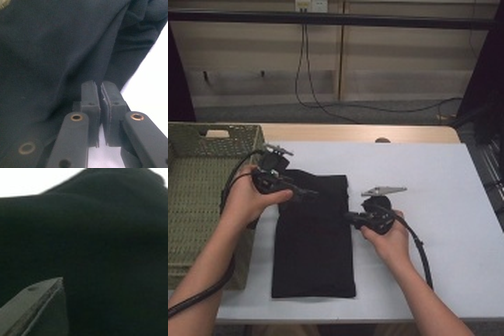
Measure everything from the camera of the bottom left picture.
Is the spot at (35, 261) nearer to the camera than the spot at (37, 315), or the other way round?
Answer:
spot at (37, 315)
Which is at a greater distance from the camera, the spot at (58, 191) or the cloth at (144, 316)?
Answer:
spot at (58, 191)
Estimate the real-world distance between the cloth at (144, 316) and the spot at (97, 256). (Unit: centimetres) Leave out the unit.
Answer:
5.2
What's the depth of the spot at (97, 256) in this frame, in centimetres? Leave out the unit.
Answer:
21.1
